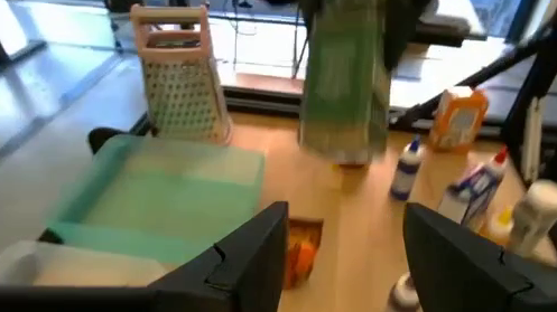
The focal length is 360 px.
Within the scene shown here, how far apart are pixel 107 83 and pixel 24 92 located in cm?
48.8

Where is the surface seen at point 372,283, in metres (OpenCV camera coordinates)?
(0.127, 0.171, 0.476)

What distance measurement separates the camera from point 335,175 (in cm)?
63.9

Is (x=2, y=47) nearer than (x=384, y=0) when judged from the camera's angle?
No

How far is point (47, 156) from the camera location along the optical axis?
6.522ft

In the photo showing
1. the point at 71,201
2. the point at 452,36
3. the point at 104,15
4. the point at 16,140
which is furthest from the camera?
the point at 104,15

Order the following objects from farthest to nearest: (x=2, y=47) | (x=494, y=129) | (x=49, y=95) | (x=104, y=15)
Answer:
1. (x=104, y=15)
2. (x=2, y=47)
3. (x=49, y=95)
4. (x=494, y=129)

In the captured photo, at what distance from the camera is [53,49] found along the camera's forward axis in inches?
117.69

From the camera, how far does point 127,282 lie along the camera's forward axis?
1.529 feet

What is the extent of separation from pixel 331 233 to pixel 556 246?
347mm

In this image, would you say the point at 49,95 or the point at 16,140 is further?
the point at 49,95

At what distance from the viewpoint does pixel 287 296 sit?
1.525ft

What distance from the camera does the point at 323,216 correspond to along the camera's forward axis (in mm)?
566

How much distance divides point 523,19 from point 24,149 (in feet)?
12.556

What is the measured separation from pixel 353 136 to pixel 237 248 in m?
0.126

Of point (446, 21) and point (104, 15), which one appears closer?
point (446, 21)

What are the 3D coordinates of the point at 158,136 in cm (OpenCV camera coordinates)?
(-21.1, -3.4, 66.6)

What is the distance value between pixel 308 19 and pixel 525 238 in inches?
18.19

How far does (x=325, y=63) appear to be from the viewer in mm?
205

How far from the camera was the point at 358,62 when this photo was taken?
0.636ft

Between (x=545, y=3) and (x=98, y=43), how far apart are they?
3.724m

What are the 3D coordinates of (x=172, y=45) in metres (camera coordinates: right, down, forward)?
(-0.169, -0.178, 0.596)

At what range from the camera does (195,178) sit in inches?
24.82
